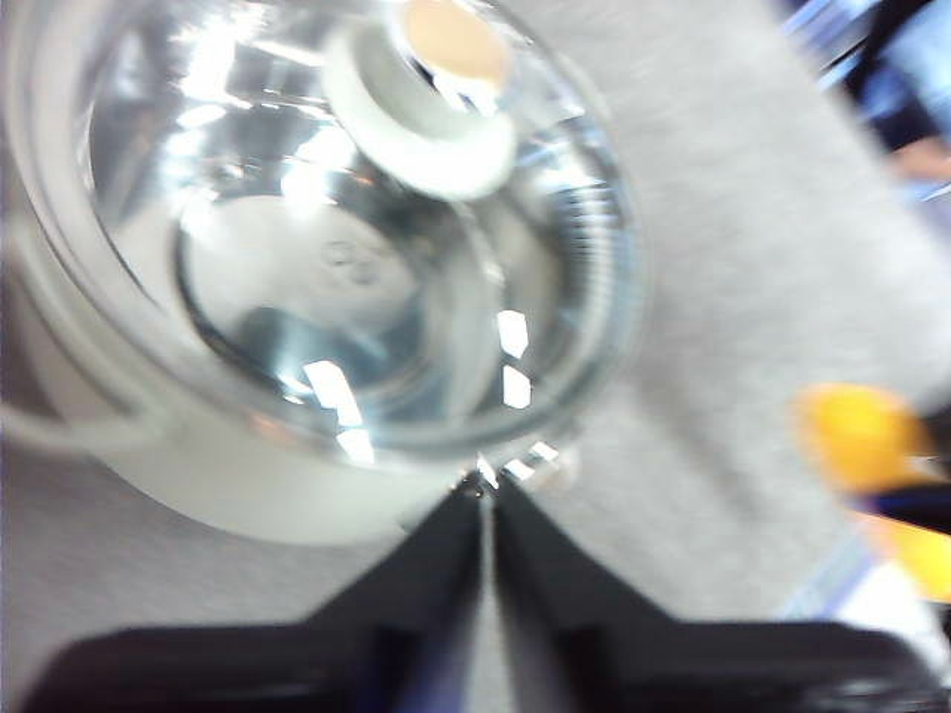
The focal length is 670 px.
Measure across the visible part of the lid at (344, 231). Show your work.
Actual size ≈ 22.2 cm
Endpoints: (49, 231), (630, 231)
Size in pixels = 630 − 49 = 581 px
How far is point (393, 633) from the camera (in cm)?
6.5
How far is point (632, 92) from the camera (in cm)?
60.8
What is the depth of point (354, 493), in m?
0.231
